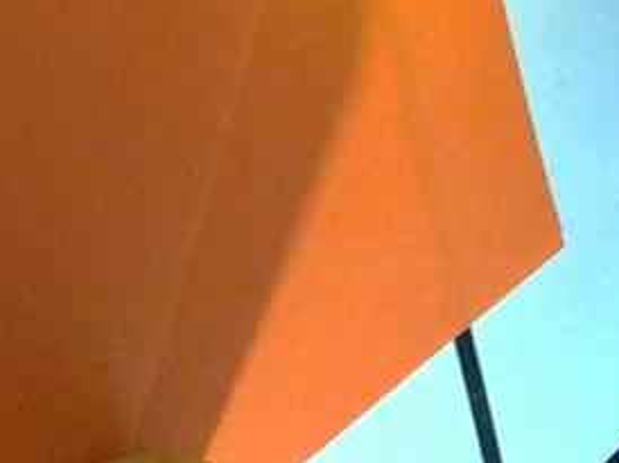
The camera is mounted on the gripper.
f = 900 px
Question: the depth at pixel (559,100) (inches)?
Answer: 5.7

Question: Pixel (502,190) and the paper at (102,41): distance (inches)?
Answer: 2.7

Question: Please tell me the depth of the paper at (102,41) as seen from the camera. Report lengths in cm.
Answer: 8.7

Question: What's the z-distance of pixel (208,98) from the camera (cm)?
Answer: 9.9

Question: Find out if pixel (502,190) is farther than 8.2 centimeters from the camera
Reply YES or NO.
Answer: YES.

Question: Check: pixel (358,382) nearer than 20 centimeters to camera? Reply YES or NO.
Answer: YES.

